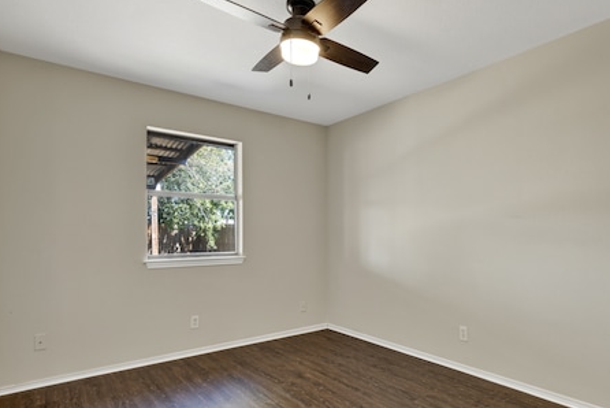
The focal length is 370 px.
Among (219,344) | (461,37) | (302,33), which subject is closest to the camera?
(302,33)

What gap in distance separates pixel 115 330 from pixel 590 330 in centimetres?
375

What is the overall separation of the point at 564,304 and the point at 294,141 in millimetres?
3274

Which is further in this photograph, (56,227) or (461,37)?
(56,227)

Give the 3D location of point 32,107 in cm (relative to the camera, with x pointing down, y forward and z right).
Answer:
(-72, 326, -208)

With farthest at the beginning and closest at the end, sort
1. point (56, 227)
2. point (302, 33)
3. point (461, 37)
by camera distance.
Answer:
point (56, 227) > point (461, 37) > point (302, 33)

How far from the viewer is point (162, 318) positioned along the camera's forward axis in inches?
143

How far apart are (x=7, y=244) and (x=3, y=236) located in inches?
2.6

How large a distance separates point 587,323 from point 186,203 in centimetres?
360

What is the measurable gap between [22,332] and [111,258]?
0.79 metres

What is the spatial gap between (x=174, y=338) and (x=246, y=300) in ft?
2.60

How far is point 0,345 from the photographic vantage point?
3006 millimetres

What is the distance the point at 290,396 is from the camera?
2.70 m

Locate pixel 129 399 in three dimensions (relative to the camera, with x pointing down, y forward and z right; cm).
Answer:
(142, 280, -126)

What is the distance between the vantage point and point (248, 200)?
4.24 metres

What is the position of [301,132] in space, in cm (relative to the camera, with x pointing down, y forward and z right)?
(-86, 468, -1)

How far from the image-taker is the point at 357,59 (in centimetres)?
241

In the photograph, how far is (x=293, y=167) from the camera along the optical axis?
15.0 ft

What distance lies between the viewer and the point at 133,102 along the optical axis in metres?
3.67

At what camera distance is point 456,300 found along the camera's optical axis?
10.3ft

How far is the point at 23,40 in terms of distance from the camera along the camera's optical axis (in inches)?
118

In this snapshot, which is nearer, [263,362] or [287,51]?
[287,51]

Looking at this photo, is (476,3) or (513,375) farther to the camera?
(513,375)
